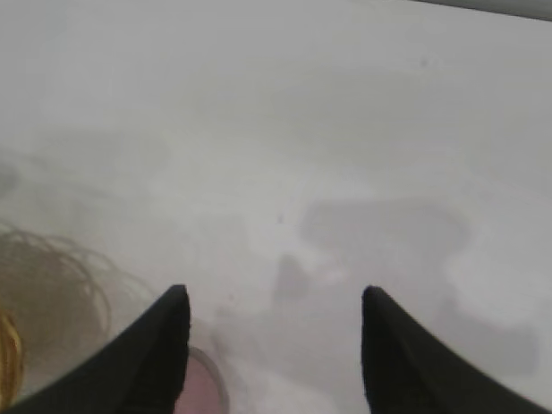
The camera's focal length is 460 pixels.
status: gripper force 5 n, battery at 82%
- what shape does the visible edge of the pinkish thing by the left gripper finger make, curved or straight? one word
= curved
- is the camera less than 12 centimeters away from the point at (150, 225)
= No
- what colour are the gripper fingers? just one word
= black
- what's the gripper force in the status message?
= 5 n
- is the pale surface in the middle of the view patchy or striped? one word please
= patchy
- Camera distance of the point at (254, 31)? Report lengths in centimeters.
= 28.1
